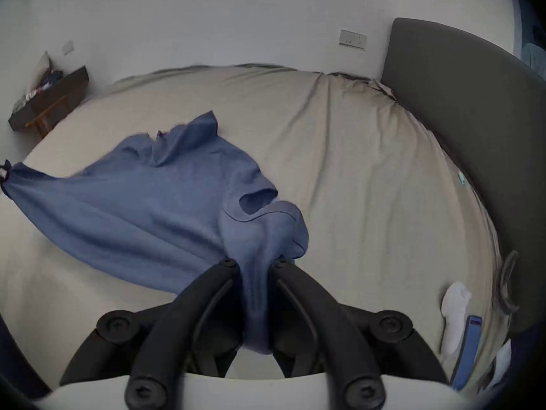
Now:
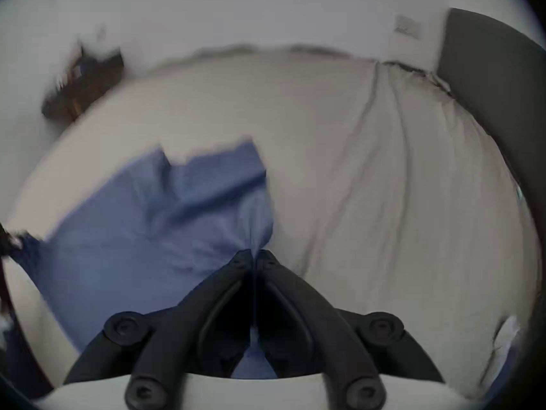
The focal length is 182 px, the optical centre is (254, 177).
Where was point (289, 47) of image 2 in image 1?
[240, 64]
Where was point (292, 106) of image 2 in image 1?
[233, 120]
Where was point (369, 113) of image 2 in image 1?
[298, 121]
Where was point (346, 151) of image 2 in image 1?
[271, 154]
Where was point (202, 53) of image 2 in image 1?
[162, 70]
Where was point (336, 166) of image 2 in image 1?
[261, 165]
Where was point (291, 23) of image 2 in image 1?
[243, 41]
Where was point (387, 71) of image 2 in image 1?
[329, 81]
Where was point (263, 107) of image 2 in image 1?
hidden
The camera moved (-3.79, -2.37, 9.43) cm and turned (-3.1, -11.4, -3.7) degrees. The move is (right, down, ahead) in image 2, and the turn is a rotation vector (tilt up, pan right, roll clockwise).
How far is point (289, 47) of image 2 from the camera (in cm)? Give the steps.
In image 1: (240, 64)
Lens distortion: too large to triangulate
Depth by eye ≈ 84.9 cm
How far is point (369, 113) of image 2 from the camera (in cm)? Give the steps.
In image 1: (298, 121)
Lens distortion: too large to triangulate
Depth by eye ≈ 35.6 cm
